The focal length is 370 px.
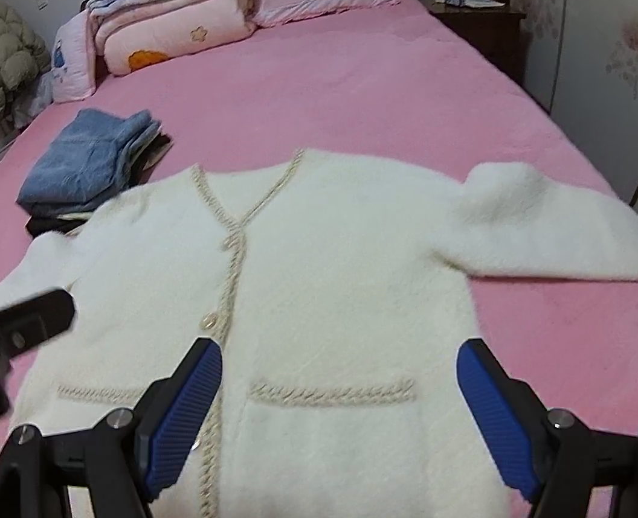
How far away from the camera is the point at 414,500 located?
0.232 metres

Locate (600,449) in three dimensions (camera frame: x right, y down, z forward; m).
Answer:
(0.066, 0.047, 0.061)

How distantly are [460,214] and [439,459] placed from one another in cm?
27.4

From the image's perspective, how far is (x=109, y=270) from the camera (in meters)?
0.470

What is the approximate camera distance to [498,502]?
216mm

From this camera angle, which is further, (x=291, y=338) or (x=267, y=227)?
(x=267, y=227)

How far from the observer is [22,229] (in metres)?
0.645

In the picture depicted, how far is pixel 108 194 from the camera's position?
1.863 feet

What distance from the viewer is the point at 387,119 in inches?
25.12

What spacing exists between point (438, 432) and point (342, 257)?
0.724 ft

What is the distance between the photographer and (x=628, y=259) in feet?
1.083

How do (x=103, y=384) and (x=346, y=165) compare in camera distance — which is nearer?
(x=103, y=384)

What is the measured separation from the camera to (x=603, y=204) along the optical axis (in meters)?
0.392

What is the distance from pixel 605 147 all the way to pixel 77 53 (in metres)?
2.163

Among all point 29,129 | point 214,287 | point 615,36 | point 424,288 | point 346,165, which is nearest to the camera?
point 424,288

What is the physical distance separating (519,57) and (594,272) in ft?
6.055

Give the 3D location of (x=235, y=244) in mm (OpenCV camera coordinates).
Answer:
(-108, -19, 473)

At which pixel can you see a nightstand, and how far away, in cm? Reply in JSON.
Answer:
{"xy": [477, 21], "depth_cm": 133.8}
